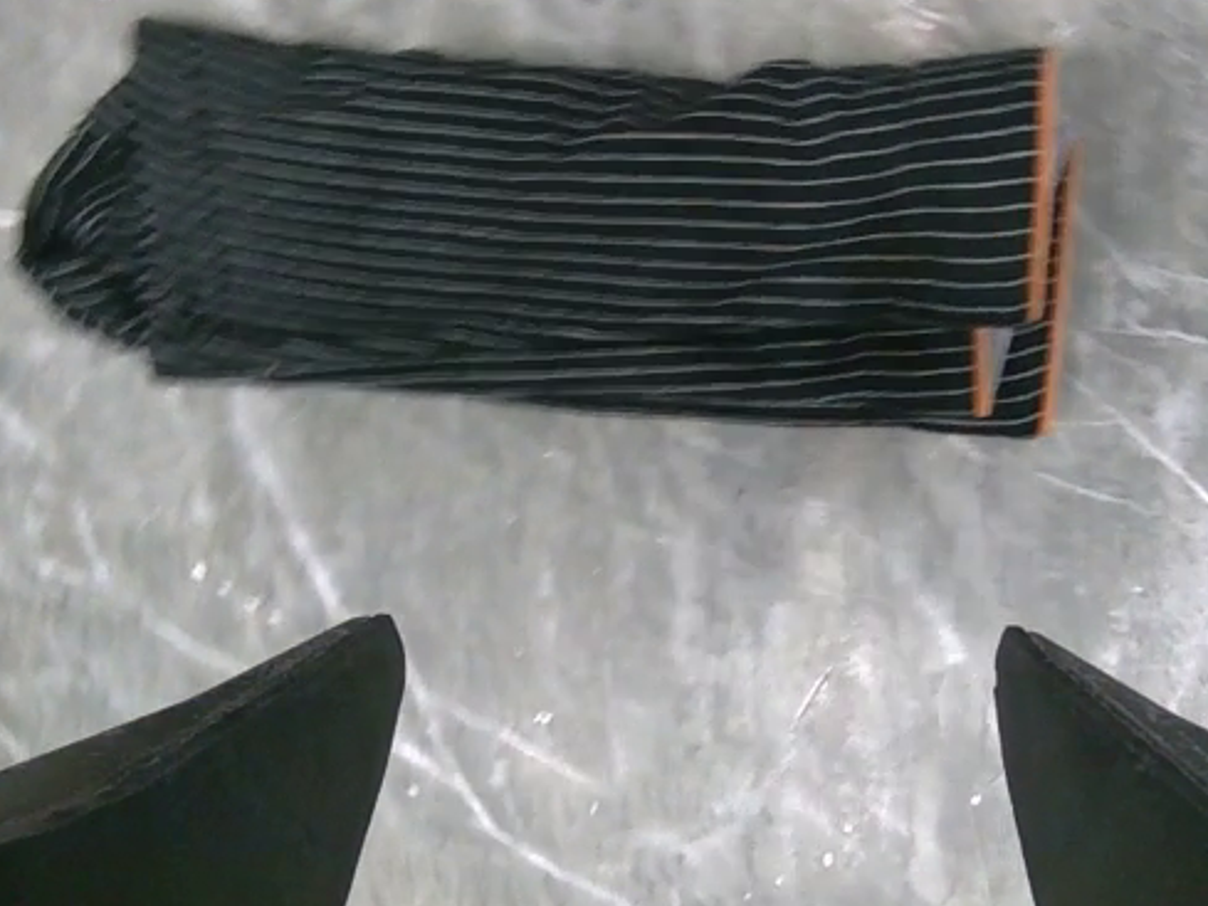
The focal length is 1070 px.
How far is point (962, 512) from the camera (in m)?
0.28
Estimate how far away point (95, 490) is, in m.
0.33
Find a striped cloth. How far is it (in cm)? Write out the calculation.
Position in the image: (759, 245)
Edges: (535, 402), (554, 67)
Span in the image = √((554 - 535)² + (402 - 67)²) = 336 px
True span ≈ 8.4 cm
Distance from the camera = focal length · true span / span in the image = 1070 · 8.4 / 336 = 26.8 cm
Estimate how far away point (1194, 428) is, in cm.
26.0
